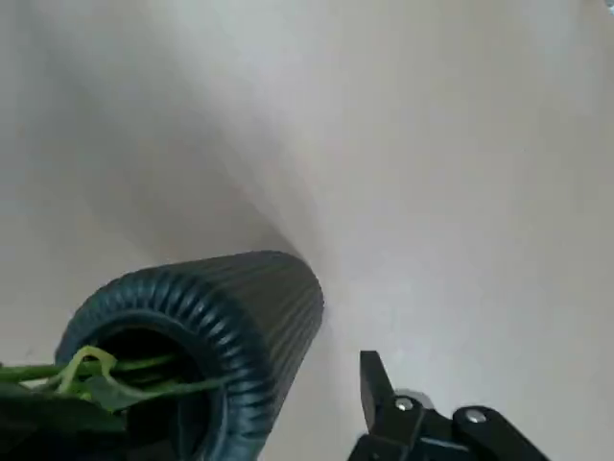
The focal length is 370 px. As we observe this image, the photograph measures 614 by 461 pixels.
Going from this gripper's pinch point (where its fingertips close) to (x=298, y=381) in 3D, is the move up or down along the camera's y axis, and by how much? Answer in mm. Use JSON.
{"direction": "down", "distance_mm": 81}

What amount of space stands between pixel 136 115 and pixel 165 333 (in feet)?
0.83

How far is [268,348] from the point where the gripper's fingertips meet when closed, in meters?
0.01

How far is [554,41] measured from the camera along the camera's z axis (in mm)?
325

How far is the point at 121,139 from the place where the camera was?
33.6cm

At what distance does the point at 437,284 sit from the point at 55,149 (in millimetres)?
369

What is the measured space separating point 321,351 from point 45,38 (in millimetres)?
379

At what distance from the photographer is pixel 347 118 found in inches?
13.01

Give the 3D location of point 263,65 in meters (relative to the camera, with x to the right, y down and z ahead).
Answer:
(-0.040, -0.149, 0.332)

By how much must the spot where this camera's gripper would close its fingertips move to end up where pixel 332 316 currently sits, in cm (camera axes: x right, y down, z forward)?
(3.0, 2.1, 17.8)

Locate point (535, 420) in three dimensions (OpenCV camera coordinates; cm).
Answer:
(20.5, 16.9, 33.2)

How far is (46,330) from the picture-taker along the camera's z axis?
33.8cm

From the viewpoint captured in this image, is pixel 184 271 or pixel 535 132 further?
pixel 535 132

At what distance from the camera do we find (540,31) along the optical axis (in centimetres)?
32.5

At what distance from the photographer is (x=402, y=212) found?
0.33 meters

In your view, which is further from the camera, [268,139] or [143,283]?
[268,139]

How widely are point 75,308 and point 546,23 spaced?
0.49 metres

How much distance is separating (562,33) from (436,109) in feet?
0.42

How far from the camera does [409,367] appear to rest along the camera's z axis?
1.095 ft

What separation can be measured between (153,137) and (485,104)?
0.30 metres

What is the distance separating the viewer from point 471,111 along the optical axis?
1.077ft

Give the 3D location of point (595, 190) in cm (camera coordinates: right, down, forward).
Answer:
(25.5, -3.7, 32.8)

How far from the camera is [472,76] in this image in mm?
328

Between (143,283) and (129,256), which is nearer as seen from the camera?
(143,283)

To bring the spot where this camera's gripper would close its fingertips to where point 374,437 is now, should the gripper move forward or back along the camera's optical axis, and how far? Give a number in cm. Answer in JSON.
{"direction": "back", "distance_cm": 7.1}
